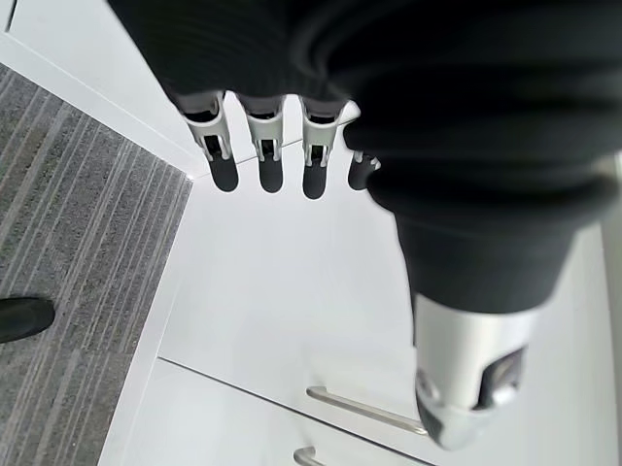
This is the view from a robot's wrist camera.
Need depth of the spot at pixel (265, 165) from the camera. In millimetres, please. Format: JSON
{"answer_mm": 170}
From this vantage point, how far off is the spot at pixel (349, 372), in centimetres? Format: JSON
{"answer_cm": 32.9}
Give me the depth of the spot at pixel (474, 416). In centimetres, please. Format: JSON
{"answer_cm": 7.2}
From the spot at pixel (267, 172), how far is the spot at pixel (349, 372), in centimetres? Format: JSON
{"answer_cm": 24.4}
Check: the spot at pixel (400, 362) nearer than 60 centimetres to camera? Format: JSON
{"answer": true}
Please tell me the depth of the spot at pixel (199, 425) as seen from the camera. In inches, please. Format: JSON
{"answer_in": 17.7}
